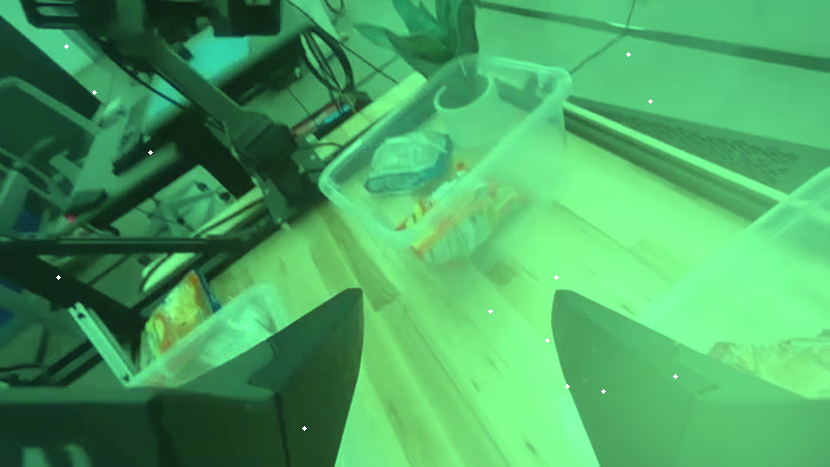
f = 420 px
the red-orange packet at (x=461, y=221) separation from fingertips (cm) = 31
